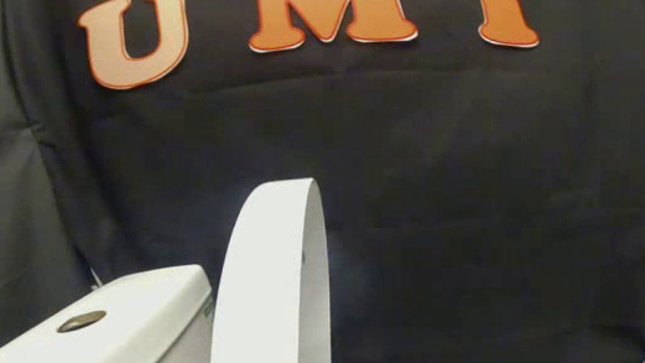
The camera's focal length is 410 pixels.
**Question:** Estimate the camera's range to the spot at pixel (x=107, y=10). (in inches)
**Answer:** 34.1 in.

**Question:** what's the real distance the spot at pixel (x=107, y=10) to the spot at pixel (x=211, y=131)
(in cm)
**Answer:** 50.7 cm.

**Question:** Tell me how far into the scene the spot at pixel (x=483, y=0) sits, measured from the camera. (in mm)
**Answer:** 875 mm.

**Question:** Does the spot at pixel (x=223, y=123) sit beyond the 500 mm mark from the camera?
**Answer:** Yes.

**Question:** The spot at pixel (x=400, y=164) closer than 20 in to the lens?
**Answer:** No.

